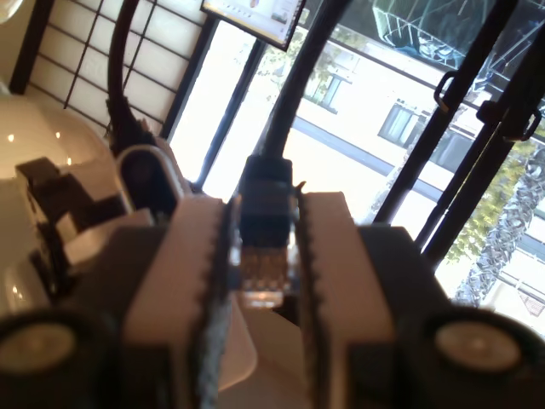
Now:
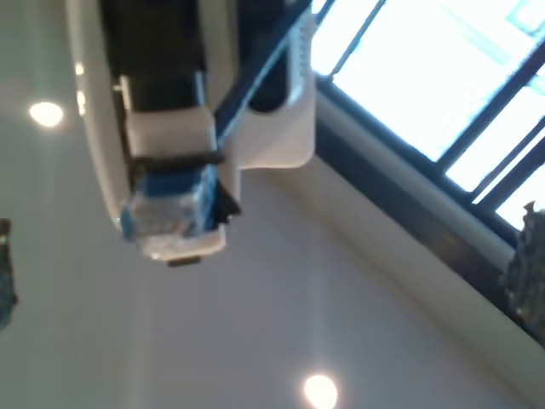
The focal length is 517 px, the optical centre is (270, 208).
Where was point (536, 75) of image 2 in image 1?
[417, 182]
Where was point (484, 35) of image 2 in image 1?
[365, 152]
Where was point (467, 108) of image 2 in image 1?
[364, 218]
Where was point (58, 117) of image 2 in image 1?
out of view
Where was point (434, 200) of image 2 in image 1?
hidden
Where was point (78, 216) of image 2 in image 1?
out of view
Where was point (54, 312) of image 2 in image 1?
out of view
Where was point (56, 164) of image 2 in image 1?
out of view
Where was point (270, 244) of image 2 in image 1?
hidden
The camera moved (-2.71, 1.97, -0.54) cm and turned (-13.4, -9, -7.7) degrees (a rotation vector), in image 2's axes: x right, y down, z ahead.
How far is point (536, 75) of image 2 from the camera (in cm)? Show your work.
Match in image 1: (417, 182)
Lens distortion: small
Without the rotation = (417, 182) rotated by (13.4, 9, 7.7) degrees = (528, 80)
Parallax in x = 528 - 536 = -8 px, too small to triangulate
Depth by eye ≈ 263.1 cm
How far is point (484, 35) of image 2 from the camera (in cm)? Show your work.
Match in image 1: (365, 152)
Lens distortion: small
Without the rotation = (365, 152) rotated by (13.4, 9, 7.7) degrees = (476, 39)
Parallax in x = 476 - 484 = -8 px, too small to triangulate
Depth by eye ≈ 270.5 cm
